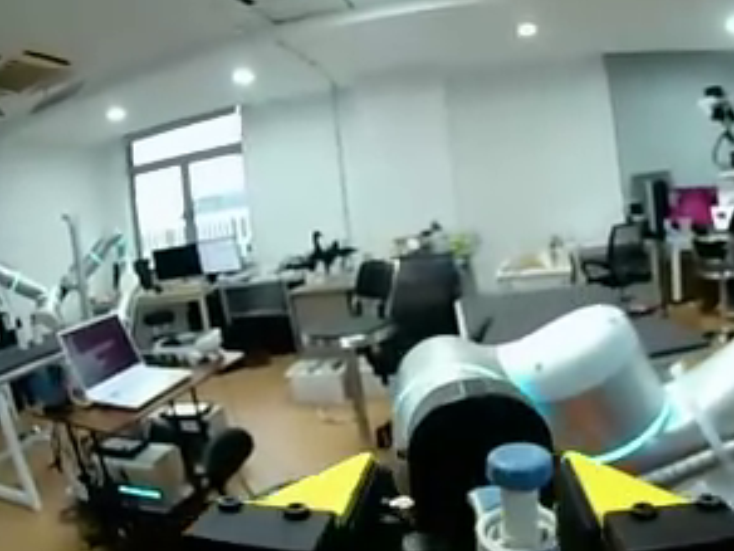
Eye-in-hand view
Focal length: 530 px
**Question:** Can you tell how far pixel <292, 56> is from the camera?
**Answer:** Around 3.95 metres

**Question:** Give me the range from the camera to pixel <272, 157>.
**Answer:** Around 5.20 metres

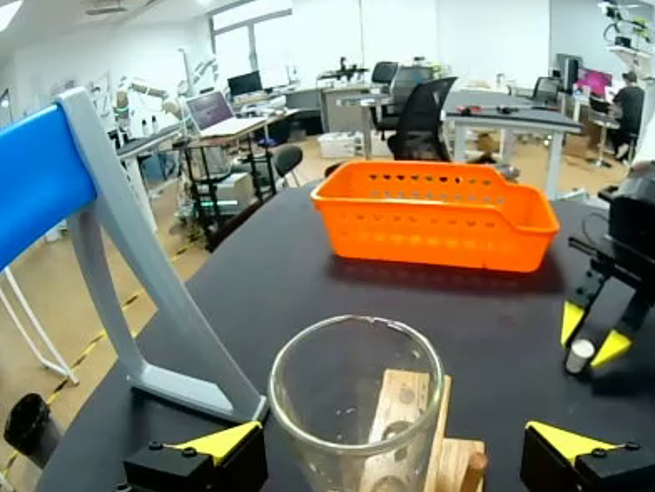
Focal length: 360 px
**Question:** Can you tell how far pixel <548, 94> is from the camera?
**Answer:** Around 3.64 metres

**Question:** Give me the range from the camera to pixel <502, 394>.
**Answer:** Around 0.24 metres

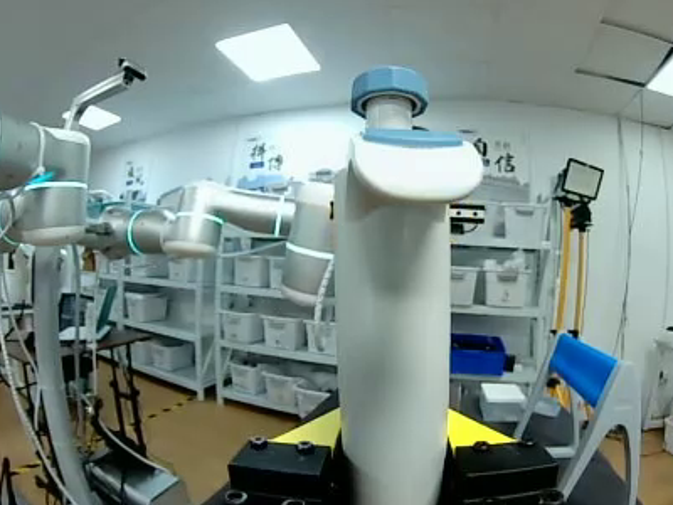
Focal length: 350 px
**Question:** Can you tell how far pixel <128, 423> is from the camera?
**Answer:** Around 1.98 metres

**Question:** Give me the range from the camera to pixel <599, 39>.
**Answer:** Around 1.43 metres

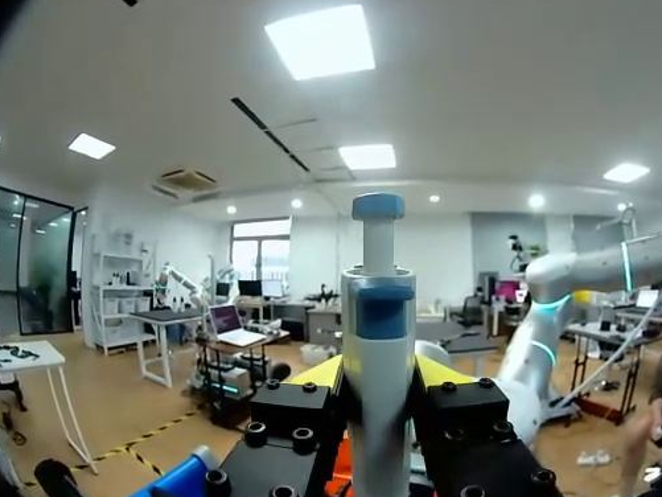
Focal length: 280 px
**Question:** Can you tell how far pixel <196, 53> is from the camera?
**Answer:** Around 1.40 metres

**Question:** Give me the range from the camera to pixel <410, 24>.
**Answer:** Around 1.21 metres

